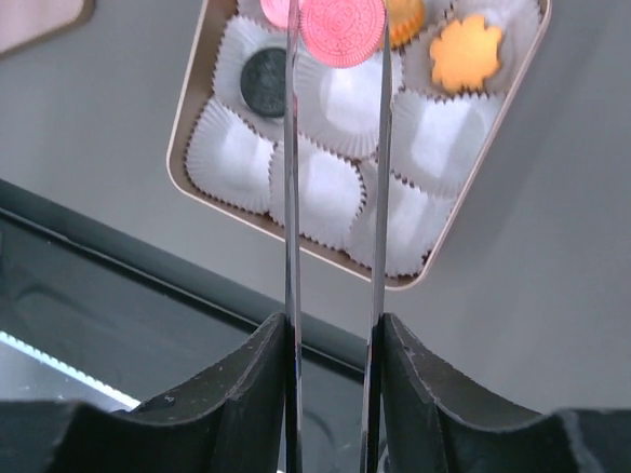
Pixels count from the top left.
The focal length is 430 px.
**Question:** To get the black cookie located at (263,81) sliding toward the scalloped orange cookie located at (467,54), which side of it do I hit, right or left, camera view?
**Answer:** left

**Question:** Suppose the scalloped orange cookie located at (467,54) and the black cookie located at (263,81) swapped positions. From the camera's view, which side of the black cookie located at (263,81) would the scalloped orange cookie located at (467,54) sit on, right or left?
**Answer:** left

